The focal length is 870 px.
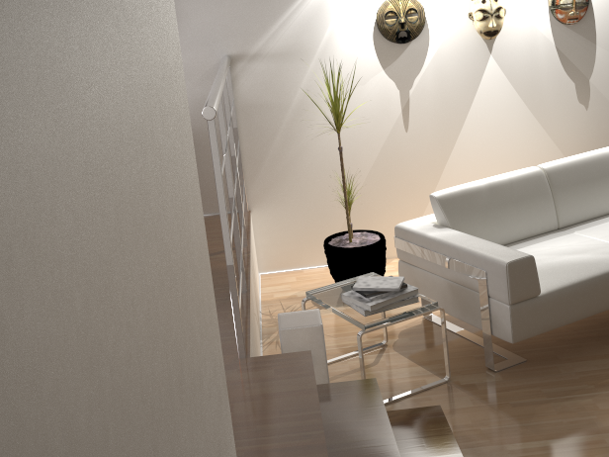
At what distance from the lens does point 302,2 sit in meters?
5.45

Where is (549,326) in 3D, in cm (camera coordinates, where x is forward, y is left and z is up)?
(418, -113, -44)

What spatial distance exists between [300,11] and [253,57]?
16.7 inches

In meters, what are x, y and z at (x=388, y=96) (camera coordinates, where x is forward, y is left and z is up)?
(5.65, -0.55, 0.86)

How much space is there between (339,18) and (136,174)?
4496mm

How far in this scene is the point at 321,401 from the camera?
3524 mm

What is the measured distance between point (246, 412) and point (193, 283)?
1491 mm

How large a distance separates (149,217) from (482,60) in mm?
4683

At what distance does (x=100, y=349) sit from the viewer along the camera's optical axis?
0.87 metres

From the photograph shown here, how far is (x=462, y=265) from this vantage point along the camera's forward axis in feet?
14.0

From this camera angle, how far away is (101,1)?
1.06 meters

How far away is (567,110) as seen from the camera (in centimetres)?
575

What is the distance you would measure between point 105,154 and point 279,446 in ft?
6.91

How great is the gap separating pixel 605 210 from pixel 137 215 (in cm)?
434

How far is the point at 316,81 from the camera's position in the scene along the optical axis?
560cm

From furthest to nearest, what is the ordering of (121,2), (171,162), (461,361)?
(461,361)
(171,162)
(121,2)

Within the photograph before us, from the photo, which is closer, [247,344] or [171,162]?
[171,162]

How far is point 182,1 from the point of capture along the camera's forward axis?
5.40 meters

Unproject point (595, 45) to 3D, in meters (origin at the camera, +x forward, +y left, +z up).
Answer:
(5.64, -1.88, 1.19)

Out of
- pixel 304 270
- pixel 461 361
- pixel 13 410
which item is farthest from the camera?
pixel 304 270

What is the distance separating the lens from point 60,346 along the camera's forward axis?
2.37 feet

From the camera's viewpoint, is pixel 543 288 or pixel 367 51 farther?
pixel 367 51

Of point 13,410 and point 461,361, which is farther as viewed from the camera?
point 461,361
